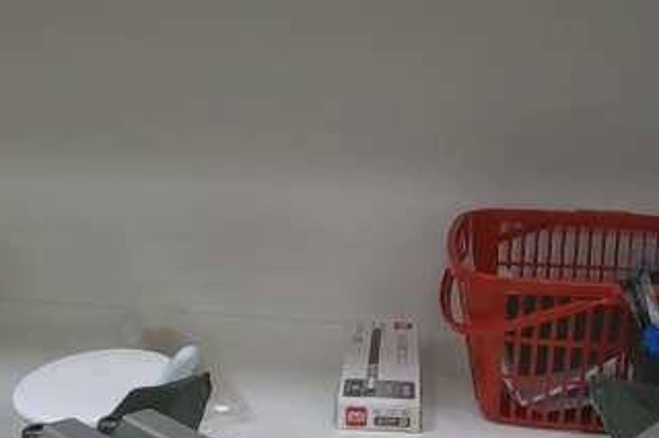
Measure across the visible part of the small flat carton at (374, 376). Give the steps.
Actual size ≈ 5.8 cm
Edges: (340, 376), (421, 376)
Apparent size = 421 - 340 = 81 px
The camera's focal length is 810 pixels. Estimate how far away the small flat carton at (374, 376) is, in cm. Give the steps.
Depth = focal length * actual size / apparent size = 810 * 5.8 / 81 = 58.0 cm
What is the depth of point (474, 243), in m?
0.66
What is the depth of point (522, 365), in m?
0.54
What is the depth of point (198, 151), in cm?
70.9
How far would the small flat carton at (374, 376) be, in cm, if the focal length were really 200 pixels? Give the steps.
Depth = focal length * actual size / apparent size = 200 * 5.8 / 81 = 14.3 cm
